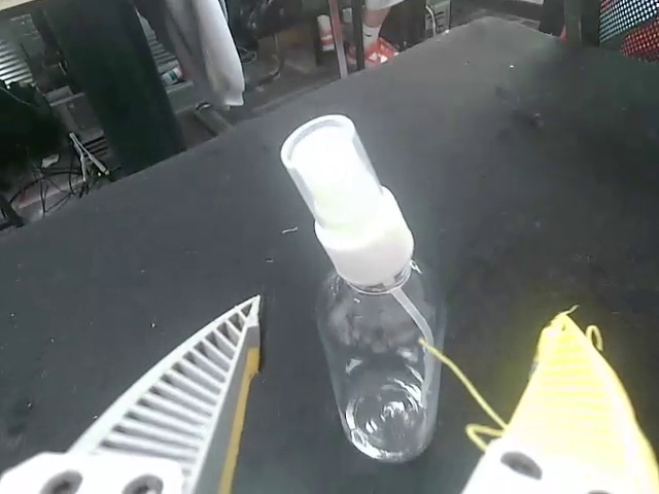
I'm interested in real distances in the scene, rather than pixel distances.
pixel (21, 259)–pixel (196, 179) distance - 14.3 centimetres
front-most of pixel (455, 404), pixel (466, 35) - pixel (455, 404)
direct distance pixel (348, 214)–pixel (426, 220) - 21.1 centimetres
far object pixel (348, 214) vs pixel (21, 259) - pixel (21, 259)
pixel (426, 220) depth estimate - 30.8 centimetres
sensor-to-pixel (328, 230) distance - 11.3 centimetres
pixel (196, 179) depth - 39.5 centimetres
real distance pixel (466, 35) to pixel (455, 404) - 43.9 centimetres
